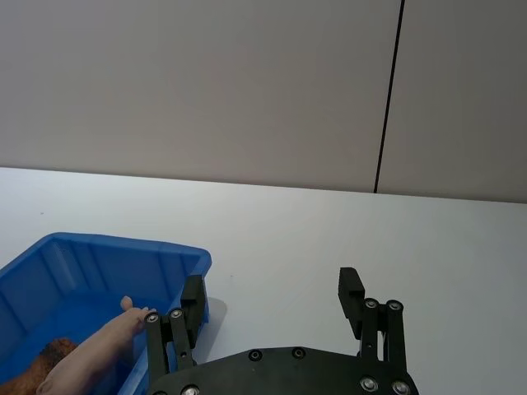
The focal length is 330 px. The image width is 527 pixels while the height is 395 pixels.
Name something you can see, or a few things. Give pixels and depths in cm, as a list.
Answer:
- box wall (108, 243): 31.3 cm
- pig (100, 345): 23.0 cm

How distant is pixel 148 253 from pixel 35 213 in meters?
0.32

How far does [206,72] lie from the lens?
19.31 inches

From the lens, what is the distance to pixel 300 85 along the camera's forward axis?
0.47m

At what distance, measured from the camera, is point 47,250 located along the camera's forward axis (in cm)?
31.9

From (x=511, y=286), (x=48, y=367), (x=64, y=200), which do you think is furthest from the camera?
(x=64, y=200)

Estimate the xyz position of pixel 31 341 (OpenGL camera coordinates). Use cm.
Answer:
(-21.4, -13.4, -29.9)

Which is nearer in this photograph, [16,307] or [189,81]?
[16,307]

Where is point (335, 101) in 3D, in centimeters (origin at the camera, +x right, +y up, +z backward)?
(10.7, 14.0, -47.0)

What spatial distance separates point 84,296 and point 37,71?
425 mm

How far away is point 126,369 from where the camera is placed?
0.849 ft

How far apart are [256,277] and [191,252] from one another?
0.10m

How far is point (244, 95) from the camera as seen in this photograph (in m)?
0.49

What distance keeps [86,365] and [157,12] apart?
1.487 ft

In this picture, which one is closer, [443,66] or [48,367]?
[48,367]

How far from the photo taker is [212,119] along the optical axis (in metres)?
0.53

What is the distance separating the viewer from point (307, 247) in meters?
0.41

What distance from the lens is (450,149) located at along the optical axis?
46.5cm
